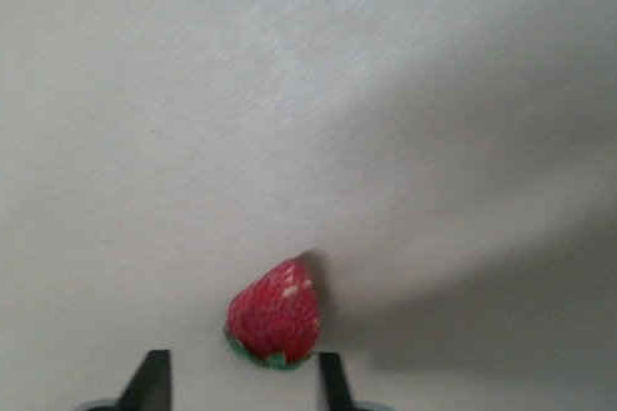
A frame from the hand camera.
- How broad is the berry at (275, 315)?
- 1.4 in
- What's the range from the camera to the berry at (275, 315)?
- 6.5 in
